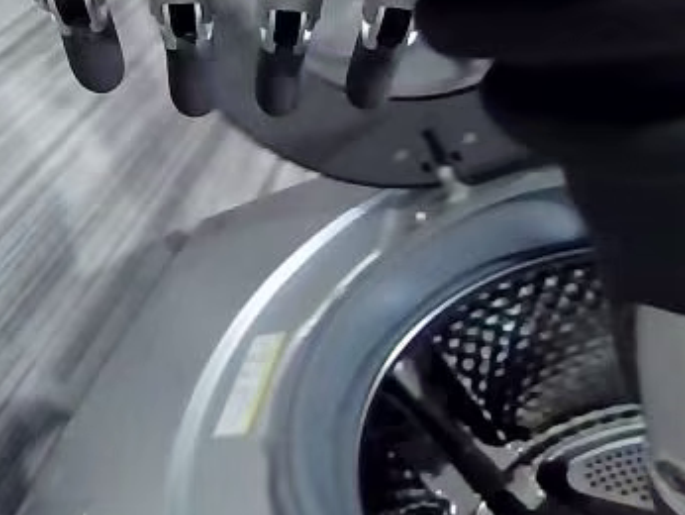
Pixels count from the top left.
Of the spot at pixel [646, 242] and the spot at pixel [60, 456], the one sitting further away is the spot at pixel [60, 456].
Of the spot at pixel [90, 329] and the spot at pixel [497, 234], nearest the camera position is the spot at pixel [497, 234].
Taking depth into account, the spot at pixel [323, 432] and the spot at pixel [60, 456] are 26 cm apart.
